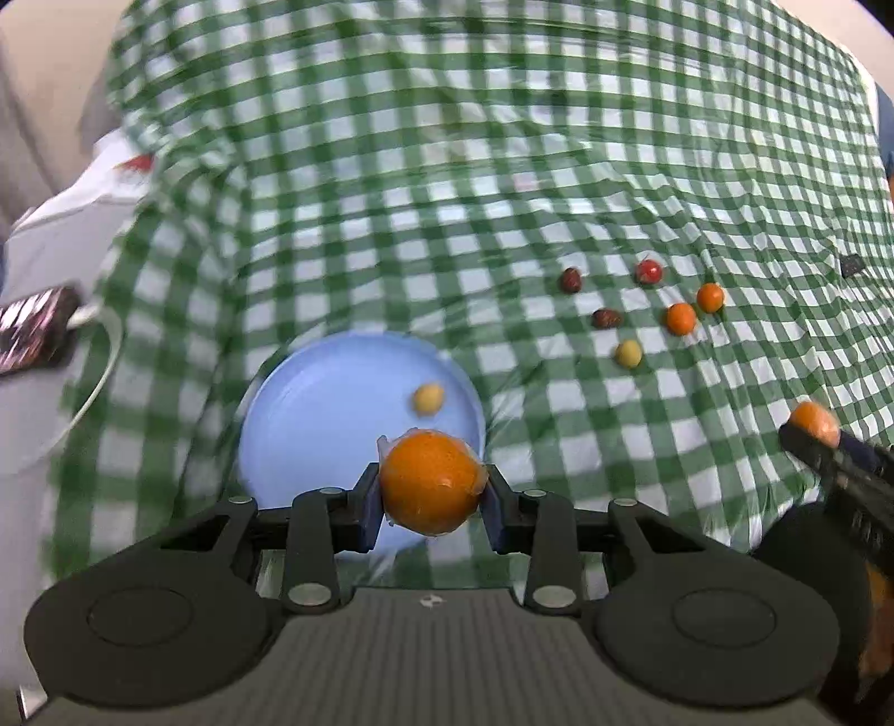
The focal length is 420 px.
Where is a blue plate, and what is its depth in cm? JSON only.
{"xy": [314, 422], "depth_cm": 35.1}
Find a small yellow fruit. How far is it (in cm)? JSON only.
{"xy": [429, 396], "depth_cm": 35.3}
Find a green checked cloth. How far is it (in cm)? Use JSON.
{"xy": [389, 165], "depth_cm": 52.5}
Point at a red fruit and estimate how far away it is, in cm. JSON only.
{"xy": [647, 271], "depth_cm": 44.6}
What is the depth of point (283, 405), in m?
0.353
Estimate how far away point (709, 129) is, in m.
0.522
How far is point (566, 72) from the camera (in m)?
0.485
